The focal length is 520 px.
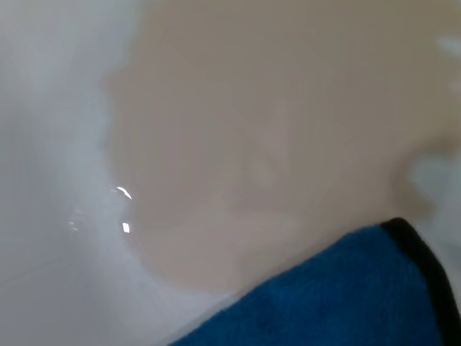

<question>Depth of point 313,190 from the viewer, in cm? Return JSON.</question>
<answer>{"estimate_cm": 19.8}</answer>
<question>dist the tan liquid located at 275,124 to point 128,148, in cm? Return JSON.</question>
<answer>{"estimate_cm": 5.7}</answer>
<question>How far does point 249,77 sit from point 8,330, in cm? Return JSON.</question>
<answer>{"estimate_cm": 13.2}</answer>
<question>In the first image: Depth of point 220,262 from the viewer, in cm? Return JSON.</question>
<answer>{"estimate_cm": 19.7}</answer>
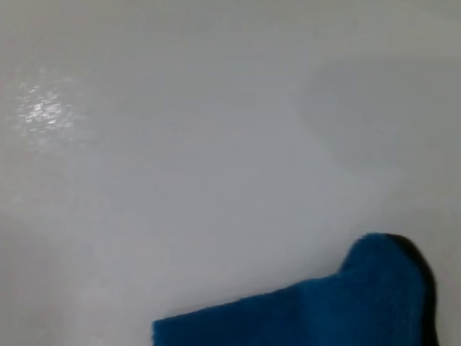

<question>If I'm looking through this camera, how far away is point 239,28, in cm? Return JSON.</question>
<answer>{"estimate_cm": 27.9}</answer>
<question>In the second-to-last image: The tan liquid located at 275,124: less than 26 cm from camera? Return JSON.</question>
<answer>{"estimate": true}</answer>
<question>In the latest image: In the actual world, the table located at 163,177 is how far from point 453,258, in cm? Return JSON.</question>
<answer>{"estimate_cm": 13.2}</answer>
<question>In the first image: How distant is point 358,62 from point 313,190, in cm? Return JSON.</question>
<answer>{"estimate_cm": 5.2}</answer>
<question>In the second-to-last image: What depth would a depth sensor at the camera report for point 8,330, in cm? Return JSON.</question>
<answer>{"estimate_cm": 19.6}</answer>
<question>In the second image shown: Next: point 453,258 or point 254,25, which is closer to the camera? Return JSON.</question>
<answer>{"estimate": "point 453,258"}</answer>
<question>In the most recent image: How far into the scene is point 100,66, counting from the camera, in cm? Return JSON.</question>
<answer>{"estimate_cm": 27.0}</answer>
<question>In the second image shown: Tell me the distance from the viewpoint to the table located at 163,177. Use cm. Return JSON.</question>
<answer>{"estimate_cm": 24.2}</answer>
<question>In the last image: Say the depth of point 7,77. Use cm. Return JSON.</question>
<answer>{"estimate_cm": 26.8}</answer>
